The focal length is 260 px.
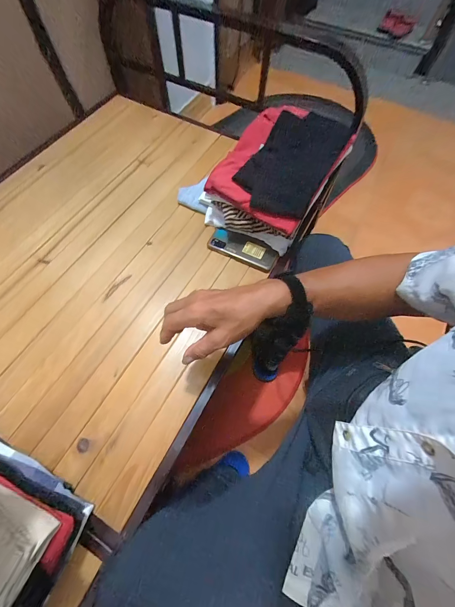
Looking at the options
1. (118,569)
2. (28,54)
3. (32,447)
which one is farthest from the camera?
(28,54)

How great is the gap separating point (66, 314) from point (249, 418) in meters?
0.604

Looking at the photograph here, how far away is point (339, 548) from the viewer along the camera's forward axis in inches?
12.90

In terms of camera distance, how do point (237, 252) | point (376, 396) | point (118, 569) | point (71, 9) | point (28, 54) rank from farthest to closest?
point (71, 9) > point (28, 54) > point (237, 252) > point (118, 569) > point (376, 396)

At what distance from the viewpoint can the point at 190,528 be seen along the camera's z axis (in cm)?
41.1

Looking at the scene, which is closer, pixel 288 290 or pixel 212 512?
pixel 288 290

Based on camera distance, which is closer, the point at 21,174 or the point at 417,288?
the point at 417,288

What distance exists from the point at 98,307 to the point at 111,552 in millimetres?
424

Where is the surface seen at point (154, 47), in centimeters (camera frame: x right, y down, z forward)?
(-24.6, -86.3, 88.2)

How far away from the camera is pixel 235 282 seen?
619mm

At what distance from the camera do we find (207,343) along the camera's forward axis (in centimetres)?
33.5

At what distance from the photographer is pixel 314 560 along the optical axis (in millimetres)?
345

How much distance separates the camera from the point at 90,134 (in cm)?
92.1

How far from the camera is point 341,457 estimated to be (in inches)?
12.64

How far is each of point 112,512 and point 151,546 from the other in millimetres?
78

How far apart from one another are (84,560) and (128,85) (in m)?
1.506

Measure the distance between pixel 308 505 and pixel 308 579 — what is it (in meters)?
0.077

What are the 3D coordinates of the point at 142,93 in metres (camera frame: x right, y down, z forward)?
(-0.361, -0.887, 1.107)

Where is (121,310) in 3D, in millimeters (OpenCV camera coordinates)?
(-234, 14, 577)

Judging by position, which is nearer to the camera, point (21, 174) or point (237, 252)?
point (237, 252)

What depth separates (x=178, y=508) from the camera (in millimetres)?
430

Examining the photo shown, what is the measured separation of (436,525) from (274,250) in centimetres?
50.9

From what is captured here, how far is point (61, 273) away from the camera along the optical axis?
0.625m
